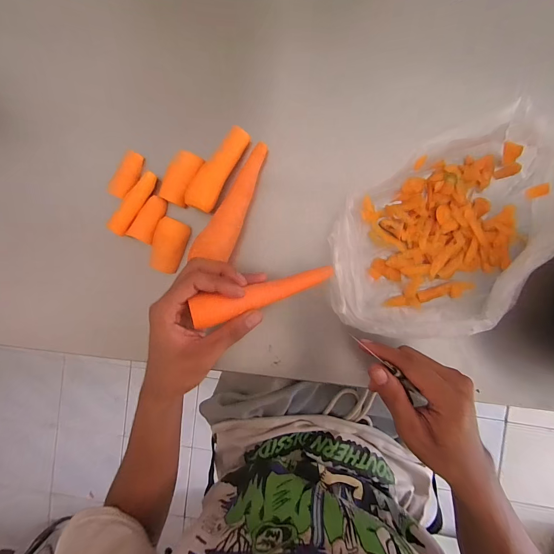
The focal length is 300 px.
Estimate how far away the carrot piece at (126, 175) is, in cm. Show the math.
Opposite edges: (138, 153), (114, 197)
Actual size ≈ 6.5 cm
Apparent size = sqrt((138 - 114)^2 + (197 - 153)^2) = 50 px
Depth = focal length * actual size / apparent size = 300 * 6.5 / 50 = 39.0 cm
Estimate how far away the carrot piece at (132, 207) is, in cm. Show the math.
Opposite edges: (152, 173), (112, 232)
Actual size ≈ 9.1 cm
Apparent size = sqrt((152 - 112)^2 + (232 - 173)^2) = 71 px
Depth = focal length * actual size / apparent size = 300 * 9.1 / 71 = 38.5 cm
